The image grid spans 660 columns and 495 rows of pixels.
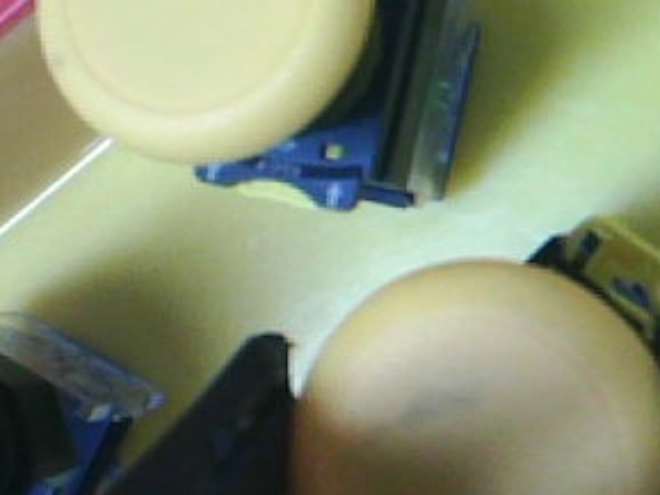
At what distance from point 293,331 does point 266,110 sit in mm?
83

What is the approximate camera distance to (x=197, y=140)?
124 mm

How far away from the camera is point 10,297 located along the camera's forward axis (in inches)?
8.51

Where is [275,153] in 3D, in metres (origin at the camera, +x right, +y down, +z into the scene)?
(-0.008, -0.013, 0.158)

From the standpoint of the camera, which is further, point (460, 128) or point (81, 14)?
point (460, 128)

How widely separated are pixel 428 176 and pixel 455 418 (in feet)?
0.283

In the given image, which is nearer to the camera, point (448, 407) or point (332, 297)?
point (448, 407)

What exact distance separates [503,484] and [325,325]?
0.337ft

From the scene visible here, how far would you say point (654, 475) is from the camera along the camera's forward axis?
9.4 centimetres

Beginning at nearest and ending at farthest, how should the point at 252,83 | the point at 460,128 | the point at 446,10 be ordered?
the point at 252,83 < the point at 446,10 < the point at 460,128

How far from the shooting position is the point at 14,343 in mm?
194

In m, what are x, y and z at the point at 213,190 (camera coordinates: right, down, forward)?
(-0.021, -0.010, 0.205)

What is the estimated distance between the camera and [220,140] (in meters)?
0.123

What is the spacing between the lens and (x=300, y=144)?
0.516ft

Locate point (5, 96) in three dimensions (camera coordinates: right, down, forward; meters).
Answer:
(-0.053, -0.025, 0.194)

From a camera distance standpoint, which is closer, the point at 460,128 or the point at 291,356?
the point at 291,356

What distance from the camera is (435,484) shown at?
9.7 cm

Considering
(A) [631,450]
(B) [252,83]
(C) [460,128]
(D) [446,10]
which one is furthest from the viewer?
(C) [460,128]

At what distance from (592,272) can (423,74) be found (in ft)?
0.141

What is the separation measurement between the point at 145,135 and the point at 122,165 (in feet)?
0.287

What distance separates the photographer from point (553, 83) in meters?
0.187

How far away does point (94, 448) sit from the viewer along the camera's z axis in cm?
18.7

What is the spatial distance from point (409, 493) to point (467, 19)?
0.104 meters
